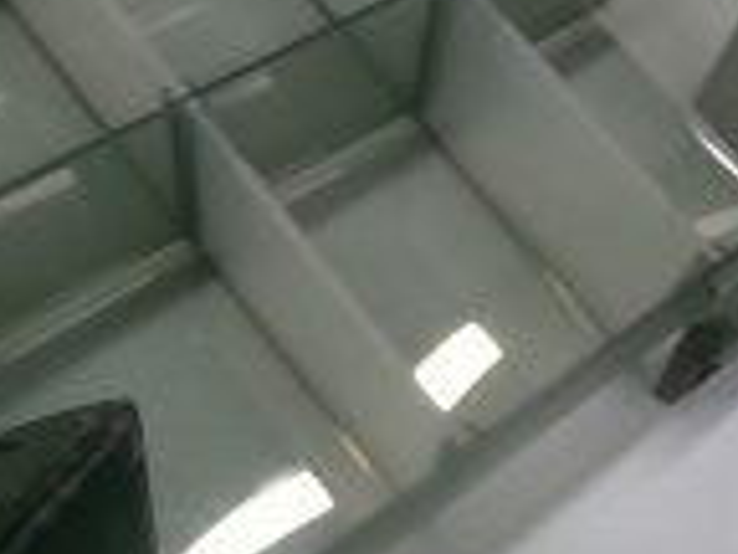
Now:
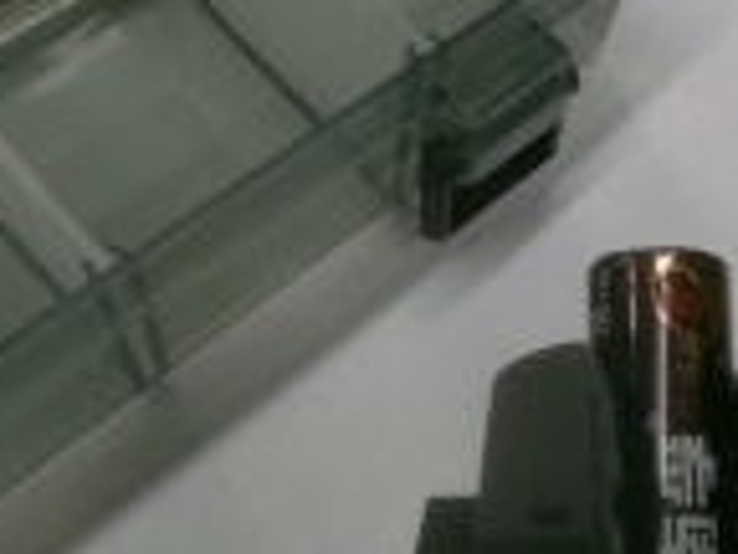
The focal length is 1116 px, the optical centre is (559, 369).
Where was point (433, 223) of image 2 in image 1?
[670, 390]
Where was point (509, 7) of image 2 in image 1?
out of view
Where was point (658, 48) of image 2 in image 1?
out of view
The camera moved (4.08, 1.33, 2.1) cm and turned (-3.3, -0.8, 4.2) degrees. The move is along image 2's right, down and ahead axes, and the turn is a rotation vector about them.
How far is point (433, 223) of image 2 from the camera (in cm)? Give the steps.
Same point in image 1: (670, 390)
Lens distortion: small
With the camera's turn undone = (670, 390) rotated by (3.3, 0.8, -4.2) degrees = (685, 317)
Shift in x = 685 - 433 = 252 px
Pixels from centre = 685 - 559 = 126 px
Depth = (focal length * move right - pixels from centre * move ahead) / shift = (1116 * 4.08 - 126 * 2.1) / 252 = (4553.28 - 264.6) / 252 = 4288.68 / 252 = 17.0 cm
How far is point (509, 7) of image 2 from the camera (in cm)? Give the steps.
Same point in image 1: out of view, so can't triangulate
Depth by eye ~ 14.8 cm
